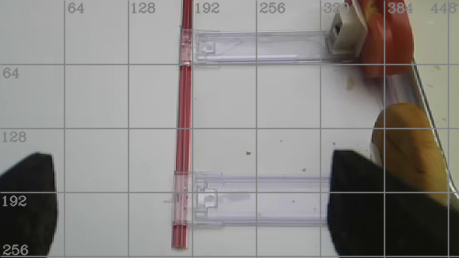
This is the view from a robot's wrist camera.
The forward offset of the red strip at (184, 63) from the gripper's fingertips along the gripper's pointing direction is 27.5 centimeters.
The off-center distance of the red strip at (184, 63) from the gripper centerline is 0.3 centimeters left.
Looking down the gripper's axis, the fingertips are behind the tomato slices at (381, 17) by 22.7 centimeters.
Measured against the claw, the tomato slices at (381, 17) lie right.
